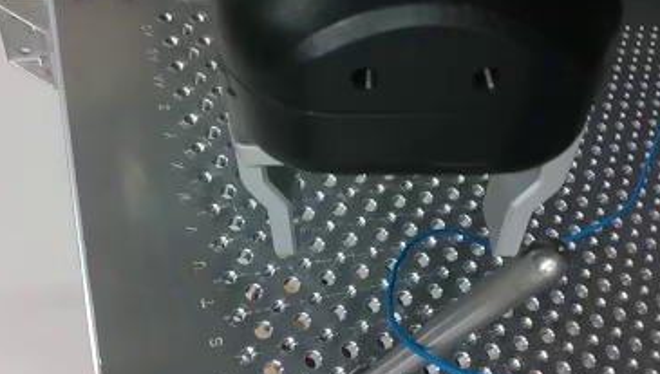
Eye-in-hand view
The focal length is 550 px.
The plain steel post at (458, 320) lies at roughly 0.175 metres from the camera.
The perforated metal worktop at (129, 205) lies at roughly 0.283 metres from the camera.
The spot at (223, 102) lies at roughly 0.334 metres from the camera.
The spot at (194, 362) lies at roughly 0.250 metres from the camera.
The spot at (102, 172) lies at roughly 0.288 metres from the camera.
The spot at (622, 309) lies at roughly 0.337 metres from the camera.
